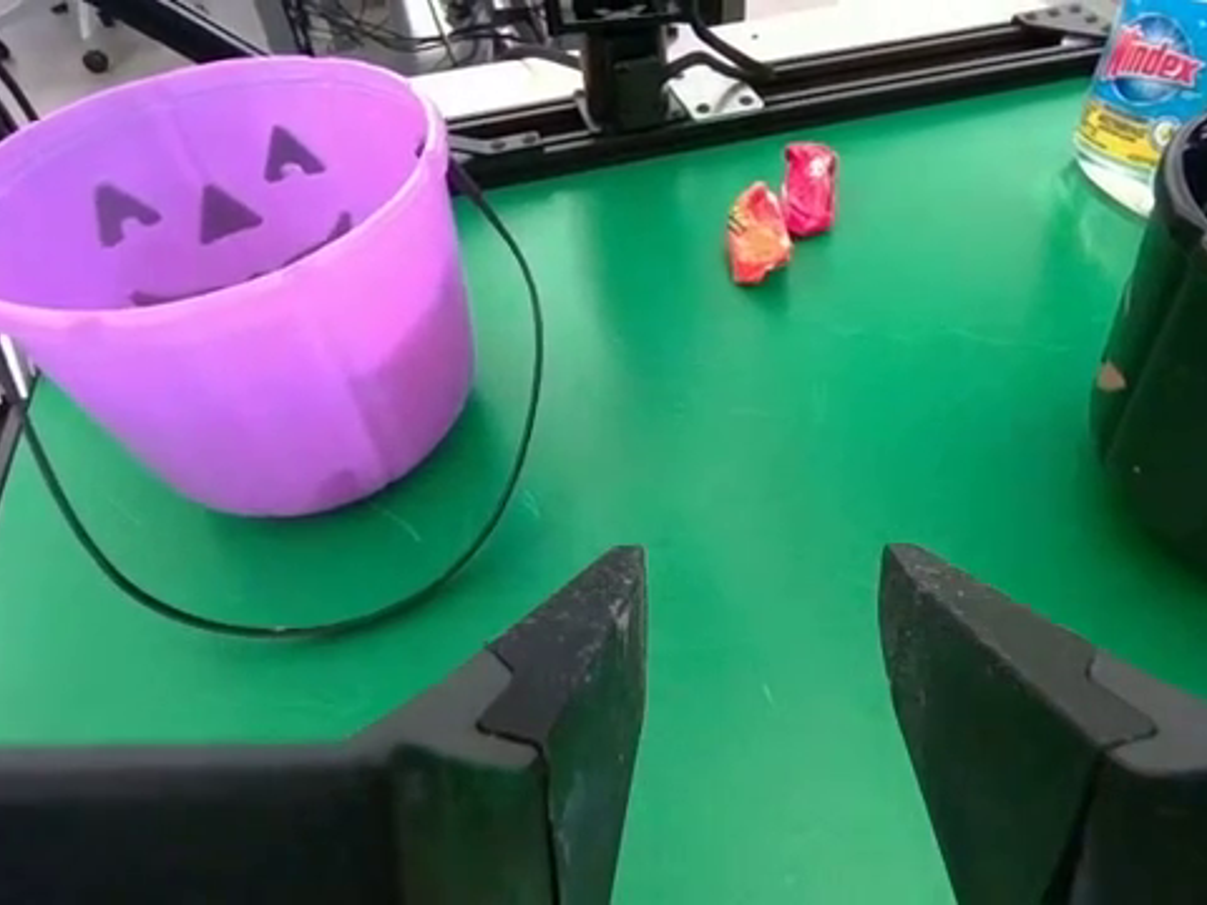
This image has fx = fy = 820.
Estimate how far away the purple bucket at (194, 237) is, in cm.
35.5
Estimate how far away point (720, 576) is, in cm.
33.2
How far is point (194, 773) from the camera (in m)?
0.035
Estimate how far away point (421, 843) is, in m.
0.038
